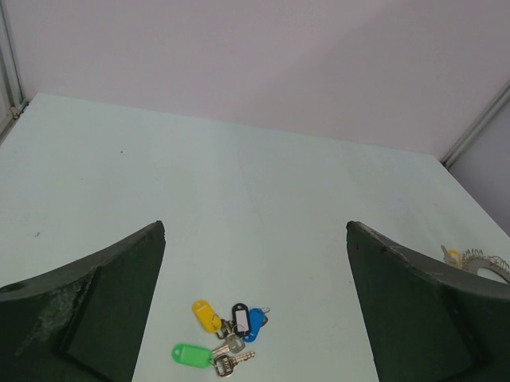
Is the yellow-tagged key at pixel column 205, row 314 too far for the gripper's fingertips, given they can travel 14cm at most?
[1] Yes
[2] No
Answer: [1] Yes
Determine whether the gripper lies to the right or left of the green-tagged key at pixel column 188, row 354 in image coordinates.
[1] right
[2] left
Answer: [1] right
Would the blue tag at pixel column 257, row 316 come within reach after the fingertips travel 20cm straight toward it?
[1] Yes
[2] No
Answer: [2] No
